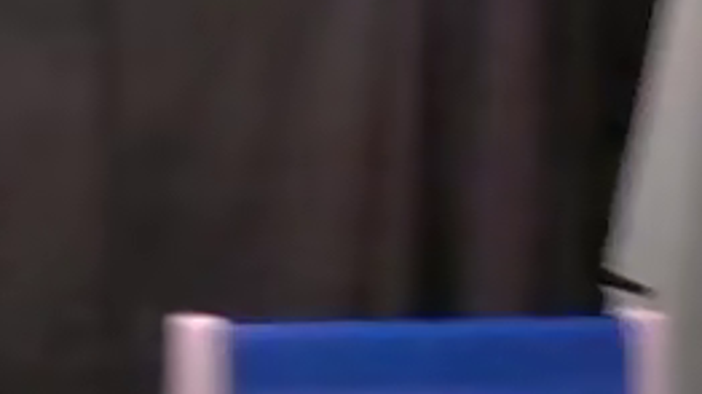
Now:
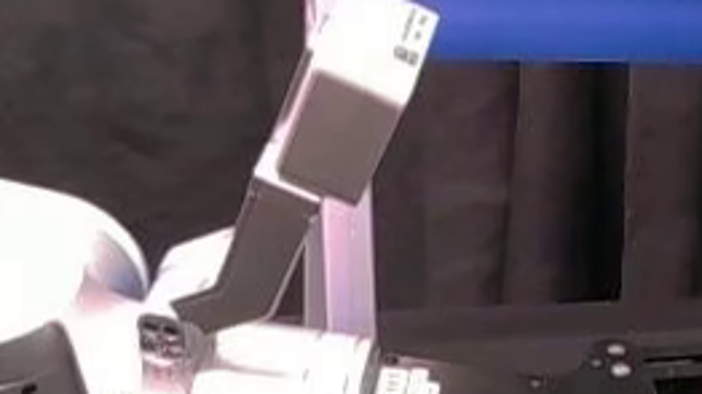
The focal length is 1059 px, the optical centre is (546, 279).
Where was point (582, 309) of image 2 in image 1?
out of view
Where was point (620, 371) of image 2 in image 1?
out of view
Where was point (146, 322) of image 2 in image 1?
out of view
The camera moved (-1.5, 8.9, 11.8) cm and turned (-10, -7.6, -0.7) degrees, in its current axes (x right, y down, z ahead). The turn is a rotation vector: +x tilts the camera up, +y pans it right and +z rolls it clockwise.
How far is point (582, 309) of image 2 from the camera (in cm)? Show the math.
Same point in image 1: out of view, so can't triangulate
Estimated depth ≈ 75.0 cm
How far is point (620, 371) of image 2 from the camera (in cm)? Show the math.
Same point in image 1: out of view, so can't triangulate
Estimated depth ≈ 36.6 cm
